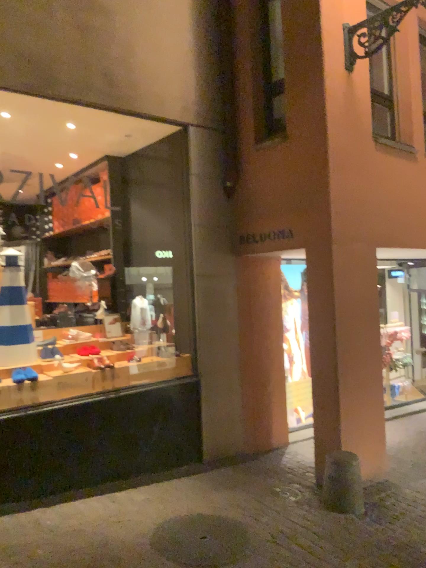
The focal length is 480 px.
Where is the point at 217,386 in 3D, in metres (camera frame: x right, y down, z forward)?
(0.05, 1.10, 4.87)

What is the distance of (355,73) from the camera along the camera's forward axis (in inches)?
177

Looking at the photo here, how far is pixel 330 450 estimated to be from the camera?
420 centimetres

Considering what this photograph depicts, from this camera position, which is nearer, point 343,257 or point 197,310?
point 343,257

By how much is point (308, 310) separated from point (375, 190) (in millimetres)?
1346

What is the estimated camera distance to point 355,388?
4336mm

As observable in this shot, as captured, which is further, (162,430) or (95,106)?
(162,430)

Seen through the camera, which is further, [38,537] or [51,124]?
[51,124]

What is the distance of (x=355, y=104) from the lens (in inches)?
178

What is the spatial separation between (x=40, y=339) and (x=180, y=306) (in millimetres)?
1345

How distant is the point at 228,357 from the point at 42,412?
75.0 inches

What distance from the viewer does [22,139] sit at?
189 inches

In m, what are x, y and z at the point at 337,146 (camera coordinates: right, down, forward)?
(1.16, -1.22, 4.42)

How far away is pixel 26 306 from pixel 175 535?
2459 millimetres

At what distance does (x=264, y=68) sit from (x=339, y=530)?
4.04m

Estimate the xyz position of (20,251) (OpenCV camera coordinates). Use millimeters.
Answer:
(-1728, -244, 4297)

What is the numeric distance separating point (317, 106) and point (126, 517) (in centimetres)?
363

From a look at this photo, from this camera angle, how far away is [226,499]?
3783mm

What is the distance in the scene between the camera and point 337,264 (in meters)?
4.31

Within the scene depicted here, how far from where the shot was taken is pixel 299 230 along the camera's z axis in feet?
14.1

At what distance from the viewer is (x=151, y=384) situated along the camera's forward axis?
4.47 m

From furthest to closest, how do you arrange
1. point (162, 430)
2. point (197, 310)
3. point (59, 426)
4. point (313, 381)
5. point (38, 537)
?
point (197, 310), point (162, 430), point (313, 381), point (59, 426), point (38, 537)

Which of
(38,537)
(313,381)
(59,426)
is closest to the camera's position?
(38,537)
